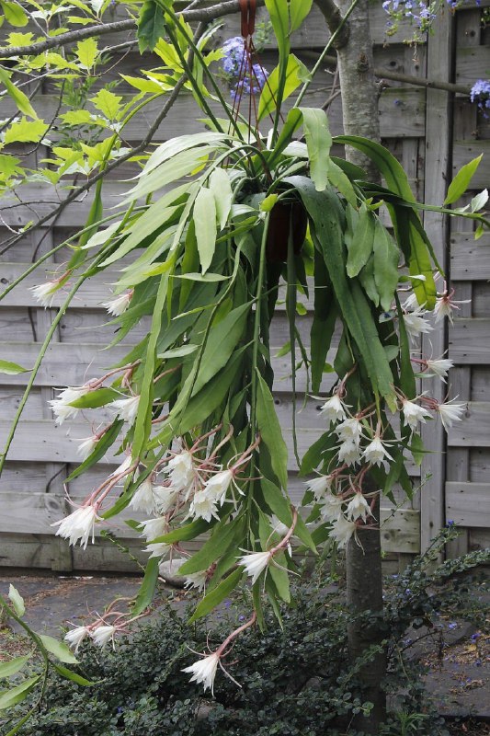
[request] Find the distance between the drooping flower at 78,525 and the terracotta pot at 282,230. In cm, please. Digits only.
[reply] 76.2
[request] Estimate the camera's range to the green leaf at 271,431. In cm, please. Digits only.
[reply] 223.7
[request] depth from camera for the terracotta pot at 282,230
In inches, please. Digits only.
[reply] 99.9
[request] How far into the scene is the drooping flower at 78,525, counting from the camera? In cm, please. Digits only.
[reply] 222.5
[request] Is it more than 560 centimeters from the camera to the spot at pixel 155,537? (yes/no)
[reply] no
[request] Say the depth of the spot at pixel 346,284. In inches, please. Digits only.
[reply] 96.5
